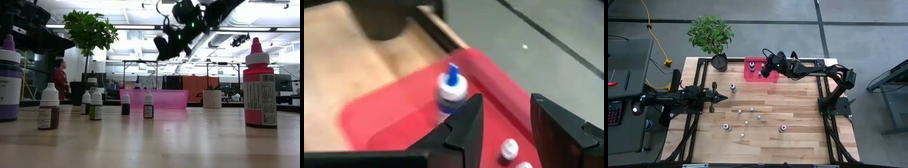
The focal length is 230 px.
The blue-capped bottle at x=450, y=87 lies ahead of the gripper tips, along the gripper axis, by 4.5 inches.
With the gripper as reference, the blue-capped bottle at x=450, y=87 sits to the left.
